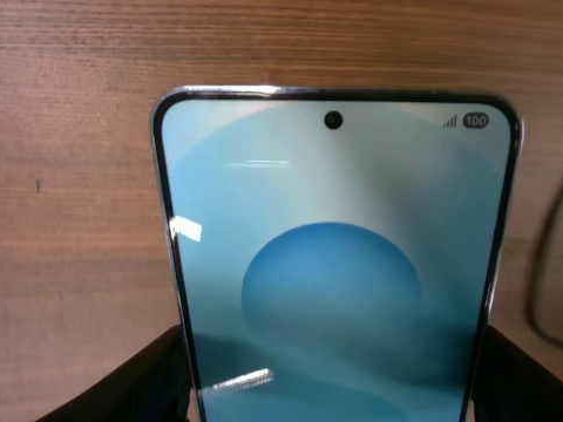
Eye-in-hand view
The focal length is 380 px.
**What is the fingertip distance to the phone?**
1.3 inches

